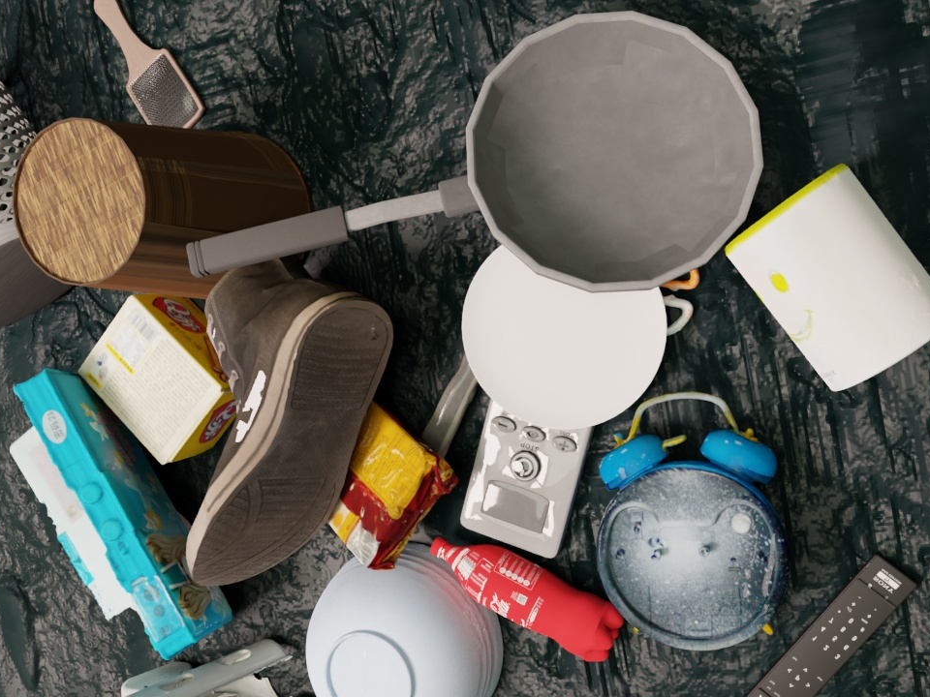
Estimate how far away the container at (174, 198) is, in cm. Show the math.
Endpoints: (15, 185), (310, 211)
Real span ≈ 20.4 cm
Span in the image = √((310 - 15)² + (211 - 185)²) = 296 px
Focal length ≈ 890 px
Depth = focal length · real span / span in the image = 890 · 20.4 / 296 = 61.3 cm
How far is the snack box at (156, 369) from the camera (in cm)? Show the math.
Endpoints: (115, 315), (223, 434)
Real span ≈ 12.3 cm
Span in the image = √((223 - 115)² + (434 - 315)²) = 161 px
Depth = focal length · real span / span in the image = 890 · 12.3 / 161 = 68.0 cm
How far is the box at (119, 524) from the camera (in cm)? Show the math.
Endpoints: (46, 368), (197, 642)
Real span ≈ 24.6 cm
Span in the image = √((197 - 46)² + (642 - 368)²) = 313 px
Depth = focal length · real span / span in the image = 890 · 24.6 / 313 = 69.9 cm
